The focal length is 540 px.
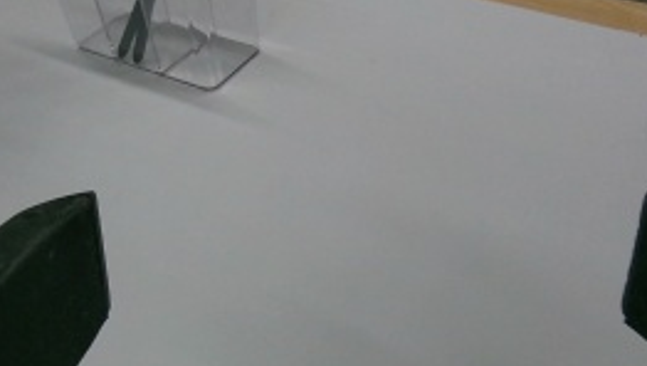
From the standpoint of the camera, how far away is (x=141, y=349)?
217 mm

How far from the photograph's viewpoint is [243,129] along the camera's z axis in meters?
0.314

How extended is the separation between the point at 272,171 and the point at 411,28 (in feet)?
0.567

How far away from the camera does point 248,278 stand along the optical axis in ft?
0.792

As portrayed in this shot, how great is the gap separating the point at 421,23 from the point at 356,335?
10.15 inches

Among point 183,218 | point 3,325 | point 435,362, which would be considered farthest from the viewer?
point 183,218

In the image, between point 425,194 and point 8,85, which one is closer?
point 425,194

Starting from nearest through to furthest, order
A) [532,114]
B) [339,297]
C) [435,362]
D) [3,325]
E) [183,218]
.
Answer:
[3,325]
[435,362]
[339,297]
[183,218]
[532,114]

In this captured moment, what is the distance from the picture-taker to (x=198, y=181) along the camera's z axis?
285mm

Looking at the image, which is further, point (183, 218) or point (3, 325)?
point (183, 218)

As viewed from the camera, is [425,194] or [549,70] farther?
[549,70]

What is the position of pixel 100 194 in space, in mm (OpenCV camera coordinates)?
(-117, 6, 280)

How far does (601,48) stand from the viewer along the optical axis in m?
0.367

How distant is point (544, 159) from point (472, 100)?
60 millimetres

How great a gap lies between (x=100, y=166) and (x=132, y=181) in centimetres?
2.4

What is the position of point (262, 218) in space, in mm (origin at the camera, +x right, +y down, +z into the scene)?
(-30, 18, 266)

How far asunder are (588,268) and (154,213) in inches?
8.15

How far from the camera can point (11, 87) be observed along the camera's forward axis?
35.0cm

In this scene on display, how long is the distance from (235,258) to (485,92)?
189 mm

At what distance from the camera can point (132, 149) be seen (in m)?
0.304

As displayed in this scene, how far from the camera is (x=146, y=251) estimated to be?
0.253 metres

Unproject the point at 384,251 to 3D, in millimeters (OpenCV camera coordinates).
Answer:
(28, 31, 250)

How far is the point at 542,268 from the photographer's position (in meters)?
0.242
